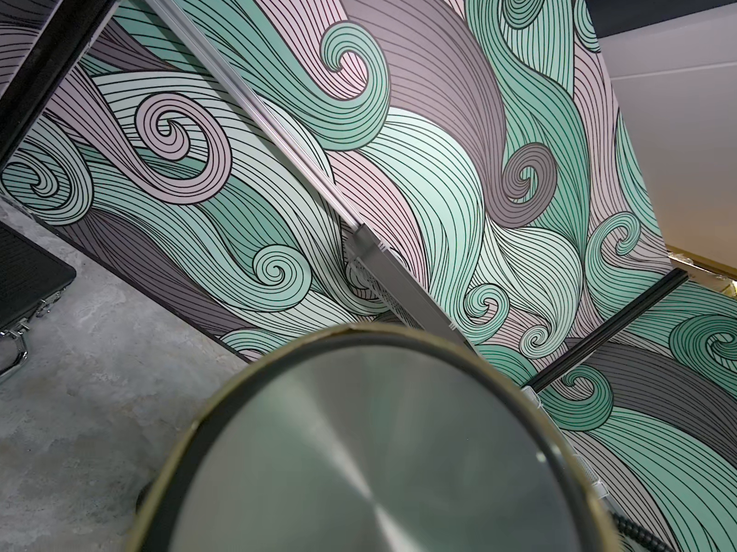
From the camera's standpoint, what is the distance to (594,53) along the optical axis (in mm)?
607

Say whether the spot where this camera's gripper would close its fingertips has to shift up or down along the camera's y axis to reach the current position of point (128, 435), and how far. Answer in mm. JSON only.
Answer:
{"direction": "down", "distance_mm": 146}

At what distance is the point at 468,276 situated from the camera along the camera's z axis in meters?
0.75

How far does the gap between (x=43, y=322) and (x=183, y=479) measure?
1.706ft

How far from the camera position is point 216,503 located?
6.6cm

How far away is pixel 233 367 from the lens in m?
0.64

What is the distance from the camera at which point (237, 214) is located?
2.006 ft

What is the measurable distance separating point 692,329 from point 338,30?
1029 millimetres

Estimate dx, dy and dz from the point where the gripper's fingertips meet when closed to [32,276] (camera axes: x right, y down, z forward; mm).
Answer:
(-413, -52, 286)

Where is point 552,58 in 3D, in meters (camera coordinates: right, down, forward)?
(0.349, -0.387, 0.593)

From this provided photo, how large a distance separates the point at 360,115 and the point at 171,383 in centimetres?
53.7

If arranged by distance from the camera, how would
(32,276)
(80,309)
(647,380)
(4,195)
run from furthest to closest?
(647,380)
(4,195)
(80,309)
(32,276)

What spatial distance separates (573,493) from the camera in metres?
0.07

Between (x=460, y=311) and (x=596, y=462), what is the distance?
0.46 metres

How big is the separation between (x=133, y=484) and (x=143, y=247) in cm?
39.3

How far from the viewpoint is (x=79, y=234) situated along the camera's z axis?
56.5cm

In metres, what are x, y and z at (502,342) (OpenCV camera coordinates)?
(0.374, 0.175, 0.862)

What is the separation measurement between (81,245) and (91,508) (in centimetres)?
43.8

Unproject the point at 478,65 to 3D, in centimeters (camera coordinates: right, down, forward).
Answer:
(20.1, -35.9, 57.0)

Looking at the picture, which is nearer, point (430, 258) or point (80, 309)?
point (80, 309)

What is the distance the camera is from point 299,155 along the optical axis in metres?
0.56

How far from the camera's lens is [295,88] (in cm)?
52.7

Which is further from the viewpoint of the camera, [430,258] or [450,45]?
[430,258]

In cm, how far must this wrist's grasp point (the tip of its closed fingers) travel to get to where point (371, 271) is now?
45.6

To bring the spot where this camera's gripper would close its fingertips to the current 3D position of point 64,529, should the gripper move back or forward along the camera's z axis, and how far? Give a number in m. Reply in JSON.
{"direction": "forward", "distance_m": 0.212}

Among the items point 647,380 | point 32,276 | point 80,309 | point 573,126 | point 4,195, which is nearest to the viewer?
point 32,276
